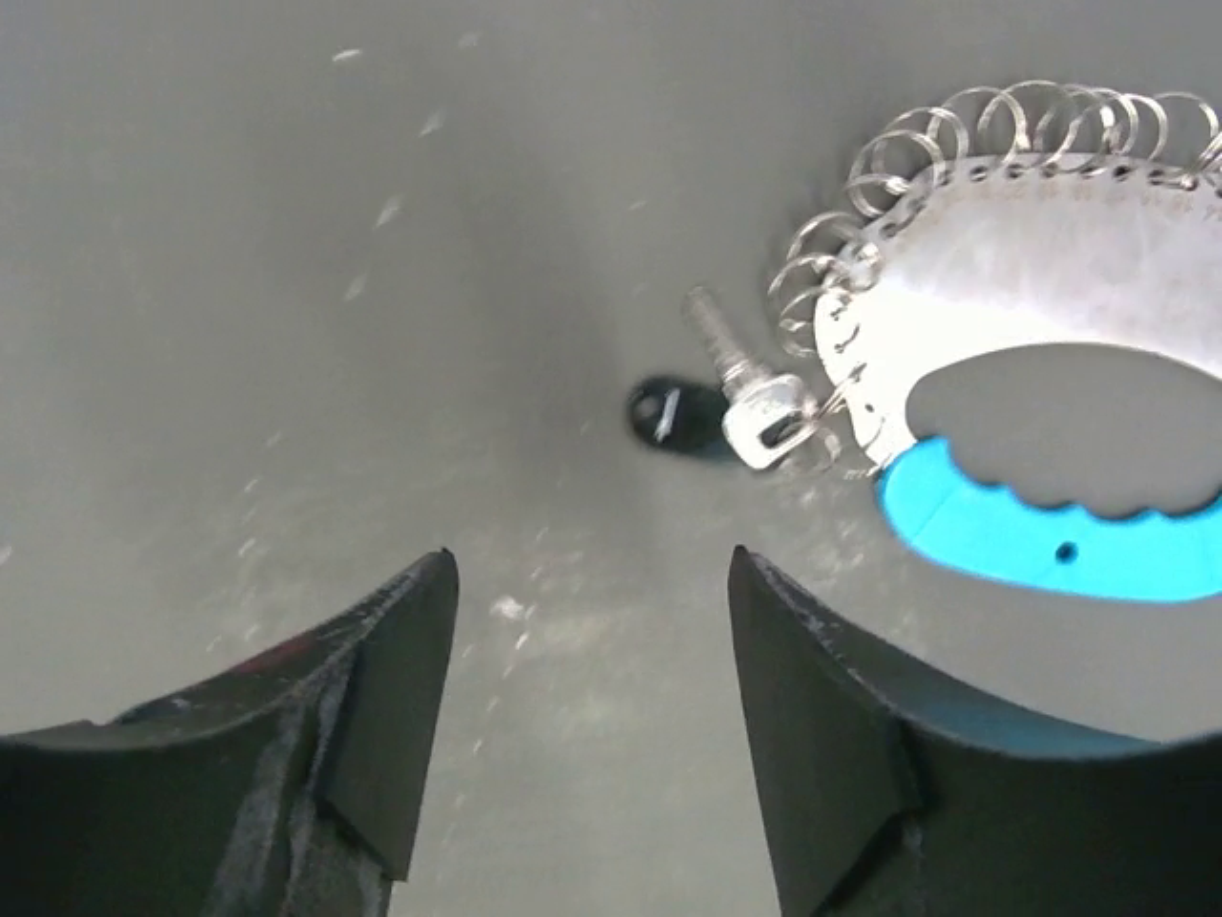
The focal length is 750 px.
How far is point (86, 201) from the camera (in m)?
0.21
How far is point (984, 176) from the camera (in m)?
0.20
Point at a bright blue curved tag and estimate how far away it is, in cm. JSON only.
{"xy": [969, 526], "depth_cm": 22.1}
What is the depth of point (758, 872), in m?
0.25
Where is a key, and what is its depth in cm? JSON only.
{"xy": [770, 419], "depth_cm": 21.8}
